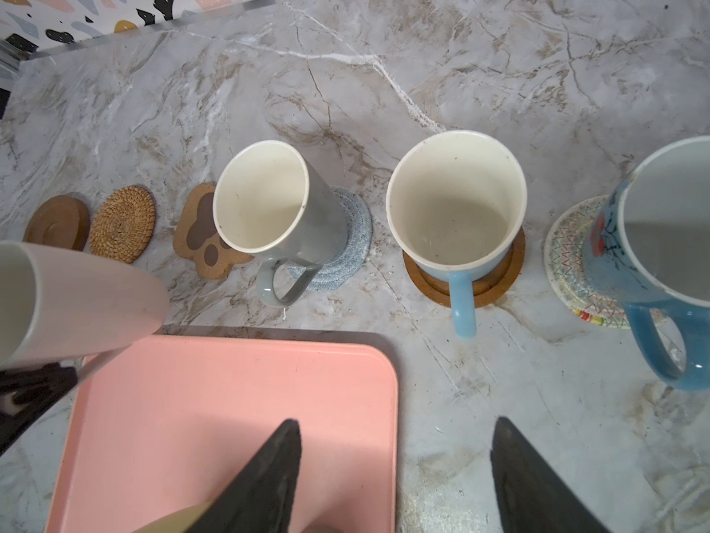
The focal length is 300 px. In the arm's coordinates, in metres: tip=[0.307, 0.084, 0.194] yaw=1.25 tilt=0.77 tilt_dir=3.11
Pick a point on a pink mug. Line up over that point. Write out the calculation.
Pink mug: pixel (82, 304)
Spot straight below the gripper: (447, 381)
Offset right in the picture ~ -0.244 m
Offset up in the picture ~ 0.056 m
Picture right, in the arm's axes = (cos(yaw), sin(yaw)) = (cos(1.25), sin(1.25)) = (0.315, 0.949)
Picture up, in the arm's axes = (-sin(yaw), cos(yaw)) = (-0.949, 0.315)
Move = offset right * picture right + offset up * picture up = -0.244 * (0.315, 0.949) + 0.056 * (-0.949, 0.315) = (-0.130, -0.214) m
Goal = tip + move = (0.307, 0.084) + (-0.130, -0.214) = (0.177, -0.130) m
Distance to move = sqrt((-0.130)**2 + (-0.214)**2) = 0.250 m
Lined up to begin with (within 0.02 m)? 0.250 >= 0.02, so no
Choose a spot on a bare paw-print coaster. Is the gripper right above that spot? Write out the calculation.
Bare paw-print coaster: pixel (197, 235)
Spot straight below the gripper: (447, 381)
Offset right in the picture ~ -0.285 m
Offset up in the picture ~ 0.150 m
Picture right, in the arm's axes = (cos(yaw), sin(yaw)) = (cos(1.25), sin(1.25)) = (0.315, 0.949)
Picture up, in the arm's axes = (-sin(yaw), cos(yaw)) = (-0.949, 0.315)
Move = offset right * picture right + offset up * picture up = -0.285 * (0.315, 0.949) + 0.150 * (-0.949, 0.315) = (-0.232, -0.223) m
Goal = tip + move = (0.307, 0.084) + (-0.232, -0.223) = (0.075, -0.139) m
Distance to move = sqrt((-0.232)**2 + (-0.223)**2) = 0.322 m
Lined up (within 0.02 m)? 0.322 >= 0.02, so no
